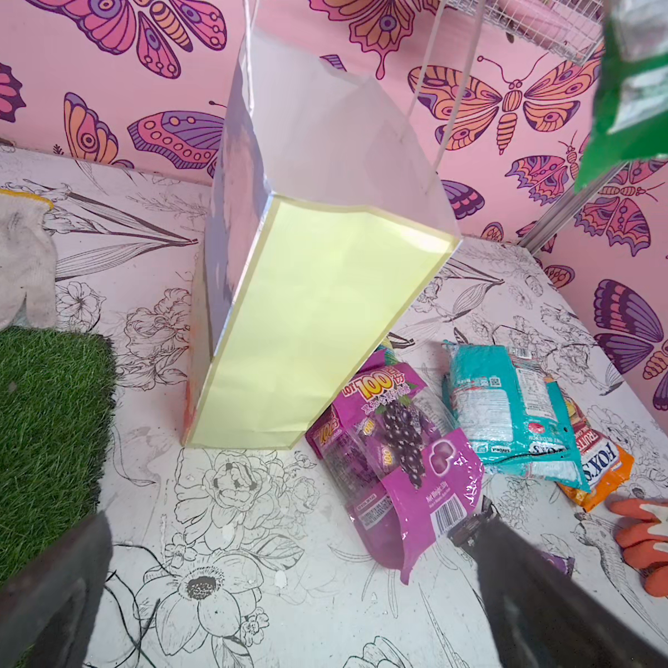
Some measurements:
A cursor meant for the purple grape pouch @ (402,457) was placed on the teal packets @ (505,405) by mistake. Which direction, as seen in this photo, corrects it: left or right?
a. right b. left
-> b.
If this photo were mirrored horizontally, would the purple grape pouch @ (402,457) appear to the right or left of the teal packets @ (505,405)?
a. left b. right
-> b.
